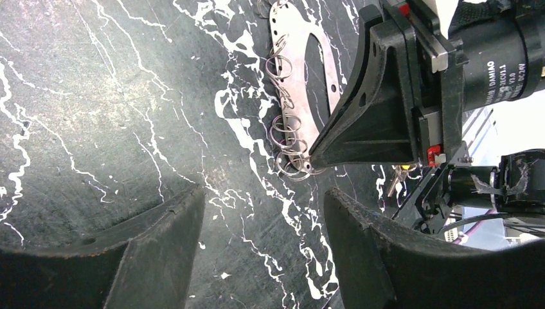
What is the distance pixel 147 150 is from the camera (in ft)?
0.56

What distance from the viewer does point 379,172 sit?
1.070 ft

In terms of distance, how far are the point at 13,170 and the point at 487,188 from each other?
1.601ft

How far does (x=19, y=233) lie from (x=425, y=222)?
0.42 m

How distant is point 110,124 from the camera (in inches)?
6.23

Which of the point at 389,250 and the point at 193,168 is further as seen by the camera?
the point at 193,168

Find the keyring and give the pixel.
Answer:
(297, 38)

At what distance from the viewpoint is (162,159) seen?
176 millimetres

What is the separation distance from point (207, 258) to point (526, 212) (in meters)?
0.39

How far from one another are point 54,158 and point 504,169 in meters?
0.49

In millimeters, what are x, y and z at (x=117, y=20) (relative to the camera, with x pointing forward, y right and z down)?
(163, -89, -81)

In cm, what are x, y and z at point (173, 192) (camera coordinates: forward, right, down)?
(17.9, -6.0, 2.3)

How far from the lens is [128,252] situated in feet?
0.23

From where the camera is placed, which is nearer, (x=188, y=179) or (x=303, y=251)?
(x=188, y=179)

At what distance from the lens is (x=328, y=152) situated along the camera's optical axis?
0.710ft

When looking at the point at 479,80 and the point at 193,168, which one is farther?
the point at 193,168

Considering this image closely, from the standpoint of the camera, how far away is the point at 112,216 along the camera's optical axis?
0.16 meters

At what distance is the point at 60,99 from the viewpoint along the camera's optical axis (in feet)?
0.47
